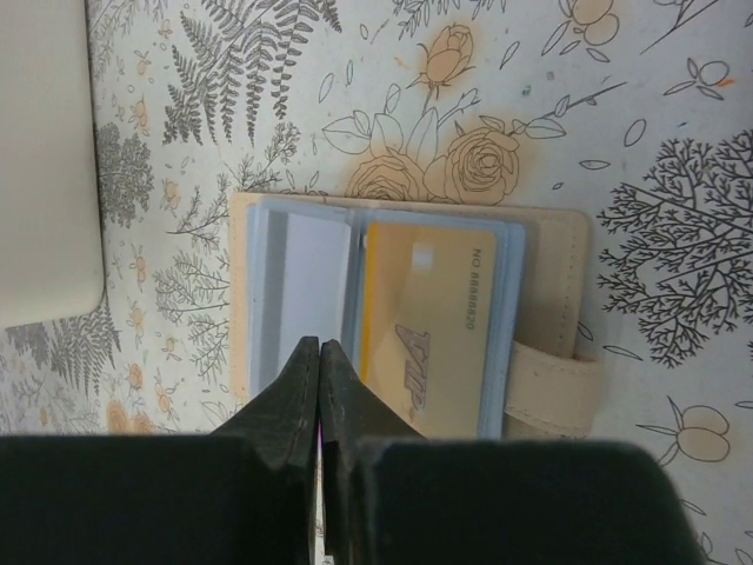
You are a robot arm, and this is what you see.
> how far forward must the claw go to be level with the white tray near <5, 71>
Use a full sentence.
Depth-wise, along the approach, the white tray lies in front of the fingers by 21.8 cm.
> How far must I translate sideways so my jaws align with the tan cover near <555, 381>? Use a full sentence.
The arm's lateral step to align the jaws with the tan cover near <555, 381> is 6.9 cm to the right.
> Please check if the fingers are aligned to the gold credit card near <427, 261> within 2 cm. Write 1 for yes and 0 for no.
0
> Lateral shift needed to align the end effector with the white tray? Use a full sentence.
With respect to the gripper tips, the lateral displacement of the white tray is 19.5 cm to the left.
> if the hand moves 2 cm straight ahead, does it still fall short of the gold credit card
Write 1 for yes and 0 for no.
1
